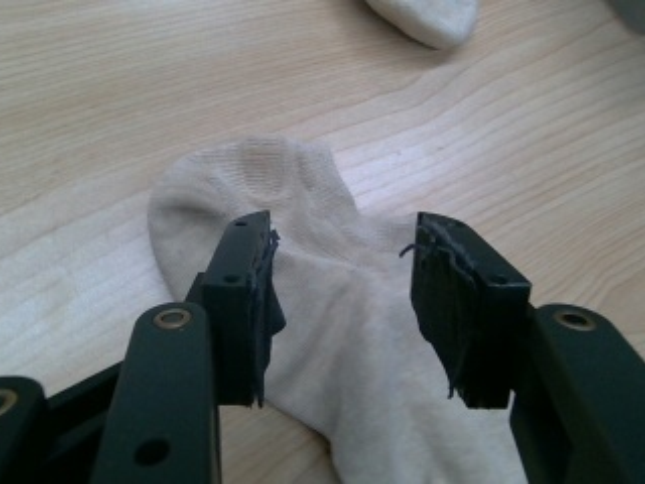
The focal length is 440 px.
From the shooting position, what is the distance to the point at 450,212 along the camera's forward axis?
0.182m

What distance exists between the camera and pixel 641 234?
7.97 inches

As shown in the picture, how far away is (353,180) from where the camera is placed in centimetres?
17.6

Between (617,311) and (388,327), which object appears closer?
(388,327)

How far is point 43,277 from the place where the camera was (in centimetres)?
14.0

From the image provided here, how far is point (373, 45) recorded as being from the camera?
0.649ft

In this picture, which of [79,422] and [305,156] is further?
[305,156]

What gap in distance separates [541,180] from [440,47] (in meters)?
0.076

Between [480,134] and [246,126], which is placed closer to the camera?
[246,126]

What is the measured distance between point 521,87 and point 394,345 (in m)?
0.144

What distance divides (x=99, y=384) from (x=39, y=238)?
99 mm

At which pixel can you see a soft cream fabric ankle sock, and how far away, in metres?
(347, 333), 0.146 metres

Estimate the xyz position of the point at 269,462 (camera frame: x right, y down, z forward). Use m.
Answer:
(-0.017, 0.071, 0.140)

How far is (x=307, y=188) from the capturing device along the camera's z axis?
16.1cm

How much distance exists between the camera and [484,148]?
196 millimetres

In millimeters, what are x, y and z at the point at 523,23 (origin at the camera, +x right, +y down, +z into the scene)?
(101, -110, 224)

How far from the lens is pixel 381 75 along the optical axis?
0.194m

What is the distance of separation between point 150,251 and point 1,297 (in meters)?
0.048
